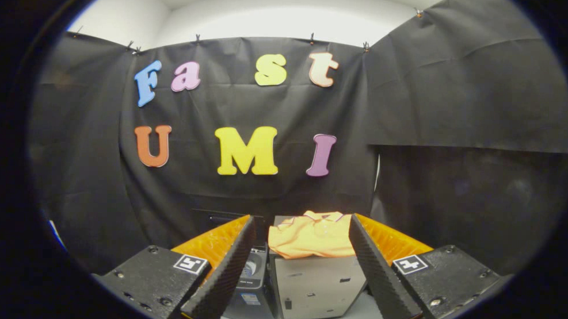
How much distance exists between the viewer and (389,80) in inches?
31.87

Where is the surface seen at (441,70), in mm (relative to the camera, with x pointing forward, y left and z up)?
(460, -636, 410)

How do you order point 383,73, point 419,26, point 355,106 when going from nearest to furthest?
point 419,26 < point 383,73 < point 355,106

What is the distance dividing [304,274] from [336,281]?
0.492 feet

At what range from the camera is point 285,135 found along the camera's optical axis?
3.551ft

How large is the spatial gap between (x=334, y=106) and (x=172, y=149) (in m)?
1.084

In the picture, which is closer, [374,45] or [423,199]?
[423,199]

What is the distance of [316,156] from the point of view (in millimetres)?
1132

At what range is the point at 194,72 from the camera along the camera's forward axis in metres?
0.915

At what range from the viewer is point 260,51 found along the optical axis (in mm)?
973

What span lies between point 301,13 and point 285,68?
58.0 centimetres

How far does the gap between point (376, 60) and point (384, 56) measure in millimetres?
83

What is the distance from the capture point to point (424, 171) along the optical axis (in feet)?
2.207

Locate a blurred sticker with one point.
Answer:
[250, 299]

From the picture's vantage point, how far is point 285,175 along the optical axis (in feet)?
3.729

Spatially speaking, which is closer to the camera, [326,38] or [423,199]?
[423,199]

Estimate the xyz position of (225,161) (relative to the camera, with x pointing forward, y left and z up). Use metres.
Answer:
(1.066, 0.350, -0.020)

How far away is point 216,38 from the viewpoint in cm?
89.9
